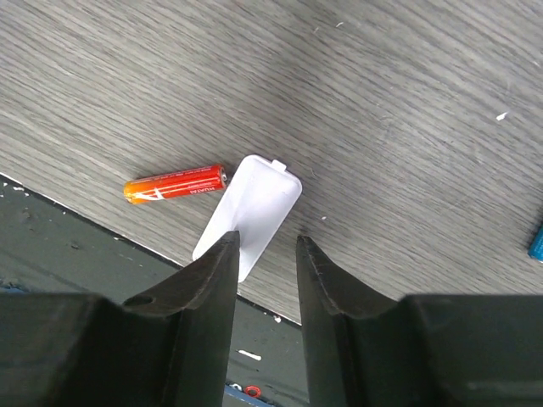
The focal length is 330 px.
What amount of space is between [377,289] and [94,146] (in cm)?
14.3

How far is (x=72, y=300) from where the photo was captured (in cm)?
3.4

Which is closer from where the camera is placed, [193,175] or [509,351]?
[509,351]

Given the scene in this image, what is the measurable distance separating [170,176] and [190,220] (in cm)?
2.5

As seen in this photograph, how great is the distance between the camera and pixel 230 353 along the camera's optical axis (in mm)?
181

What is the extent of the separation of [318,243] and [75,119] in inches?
4.61

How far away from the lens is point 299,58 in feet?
0.399

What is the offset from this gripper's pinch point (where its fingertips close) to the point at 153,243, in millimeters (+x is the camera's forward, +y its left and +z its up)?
(9, 54, -1)

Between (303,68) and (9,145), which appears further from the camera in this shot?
(9,145)

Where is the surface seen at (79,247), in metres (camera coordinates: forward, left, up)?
(0.162, 0.095, -0.022)

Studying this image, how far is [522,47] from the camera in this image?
11.4cm

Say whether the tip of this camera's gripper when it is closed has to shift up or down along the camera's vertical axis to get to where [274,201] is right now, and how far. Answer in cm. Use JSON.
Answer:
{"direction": "up", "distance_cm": 1.9}

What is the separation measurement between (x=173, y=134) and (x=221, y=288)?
0.239 feet

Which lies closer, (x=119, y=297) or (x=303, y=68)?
(x=303, y=68)

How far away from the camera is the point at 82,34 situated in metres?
0.124

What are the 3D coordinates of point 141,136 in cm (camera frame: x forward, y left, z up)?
(13.8, 5.5, 2.8)

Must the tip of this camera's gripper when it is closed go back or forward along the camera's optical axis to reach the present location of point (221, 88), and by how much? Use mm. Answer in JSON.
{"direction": "back", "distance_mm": 21}

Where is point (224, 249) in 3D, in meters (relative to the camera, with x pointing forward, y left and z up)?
(0.120, 0.017, -0.017)

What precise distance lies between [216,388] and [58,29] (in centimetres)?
13.8

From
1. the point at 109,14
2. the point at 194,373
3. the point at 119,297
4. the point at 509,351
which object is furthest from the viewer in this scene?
the point at 119,297

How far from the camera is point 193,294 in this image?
0.265ft

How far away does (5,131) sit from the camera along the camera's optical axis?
142mm

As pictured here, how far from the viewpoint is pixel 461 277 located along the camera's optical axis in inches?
5.96

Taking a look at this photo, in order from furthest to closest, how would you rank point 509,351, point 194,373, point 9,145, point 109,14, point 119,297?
1. point 119,297
2. point 9,145
3. point 109,14
4. point 194,373
5. point 509,351

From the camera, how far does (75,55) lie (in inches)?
5.03

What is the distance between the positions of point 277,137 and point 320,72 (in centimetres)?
2.9

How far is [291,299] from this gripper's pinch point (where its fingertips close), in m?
0.035
